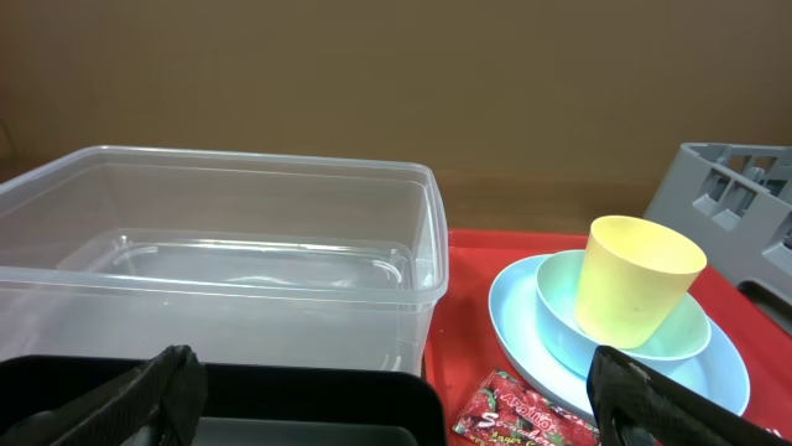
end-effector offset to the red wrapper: Right by 7.5 cm / down by 15.7 cm / forward by 11.0 cm.
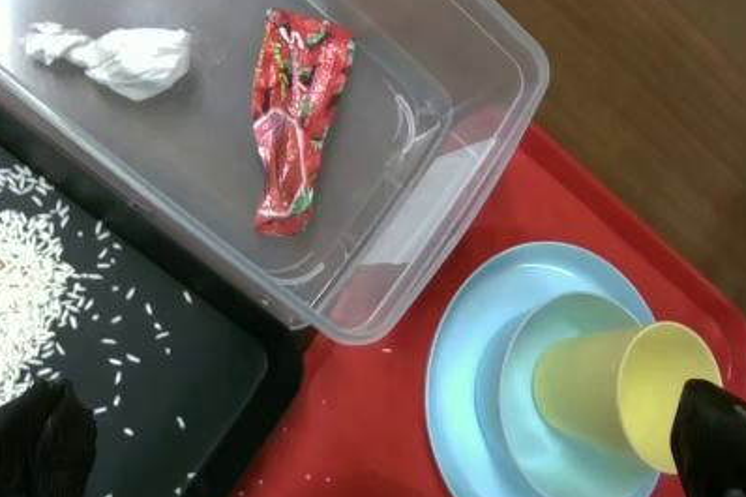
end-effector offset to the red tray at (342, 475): Left by 2.3 cm / down by 21.1 cm / forward by 16.0 cm.
